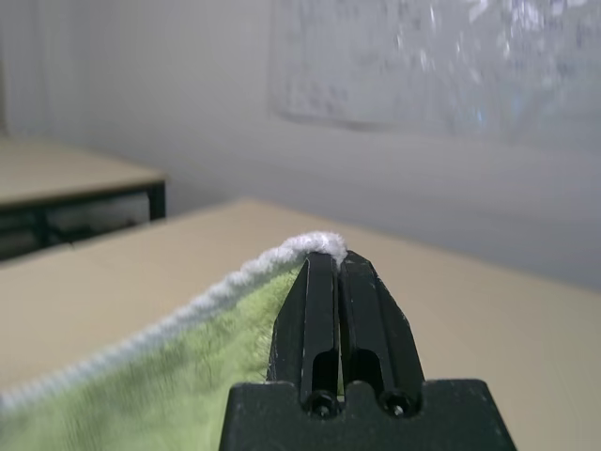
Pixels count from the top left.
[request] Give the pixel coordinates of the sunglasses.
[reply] no sunglasses in view
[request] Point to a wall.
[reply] (216, 103)
